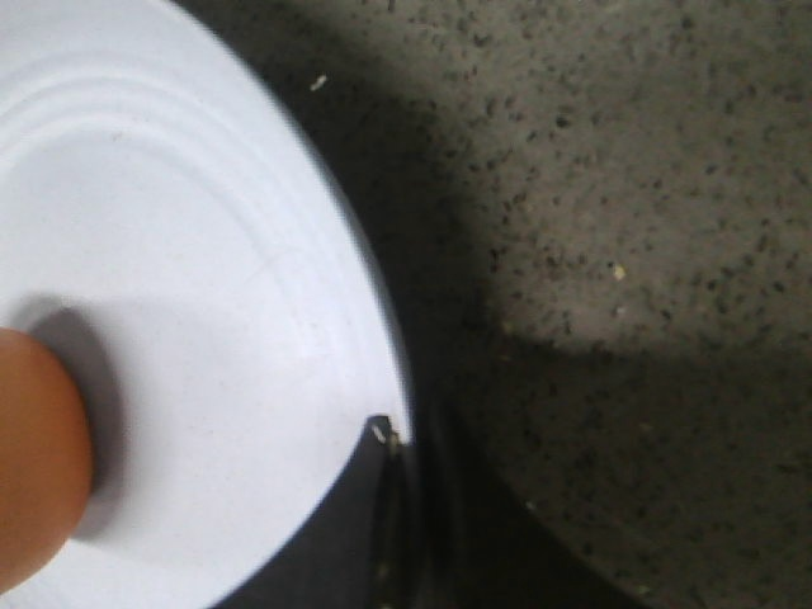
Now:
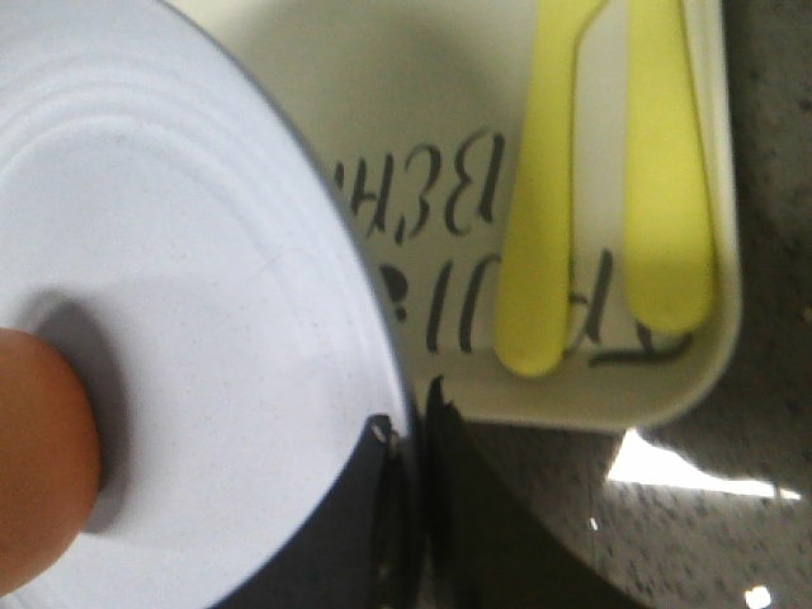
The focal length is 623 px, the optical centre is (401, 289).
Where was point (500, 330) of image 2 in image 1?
out of view
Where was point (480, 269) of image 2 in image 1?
out of view
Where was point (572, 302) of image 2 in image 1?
out of view
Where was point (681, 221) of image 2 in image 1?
out of view
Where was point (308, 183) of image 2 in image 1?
moved
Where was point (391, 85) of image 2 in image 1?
out of view
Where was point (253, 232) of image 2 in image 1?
moved
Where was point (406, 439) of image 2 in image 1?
on the gripper
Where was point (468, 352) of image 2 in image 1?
out of view
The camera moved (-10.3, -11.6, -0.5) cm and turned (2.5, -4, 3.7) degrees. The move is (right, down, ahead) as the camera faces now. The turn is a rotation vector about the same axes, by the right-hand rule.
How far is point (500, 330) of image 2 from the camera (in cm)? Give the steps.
Same point in image 1: out of view, so can't triangulate
Estimated depth: about 18.8 cm
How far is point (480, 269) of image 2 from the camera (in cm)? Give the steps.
Same point in image 1: out of view, so can't triangulate
Estimated depth: about 19.8 cm
